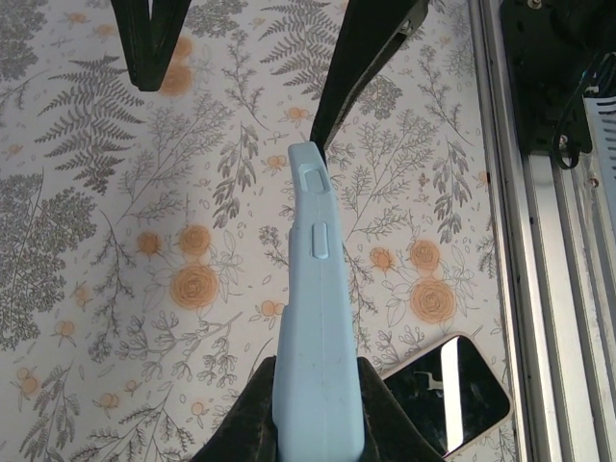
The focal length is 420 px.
Distance of the spot at <398, 389> from the lens?
32.1 cm.
Compute the depth of the spot at <400, 236> in camera coordinates.
37.6 cm.
depth of the spot at <488, 238>
38.1 cm.
How far away does the spot at <194, 287> sit from the point where this was shot?
35.0 cm.
Any idea how far the spot at <488, 238> is from the spot at <398, 389>?
16.1 cm.
distance from camera to the spot at <265, 34>?
44.6 cm.
The spot at <474, 97> closer than 20 cm to the lens?
Nope.
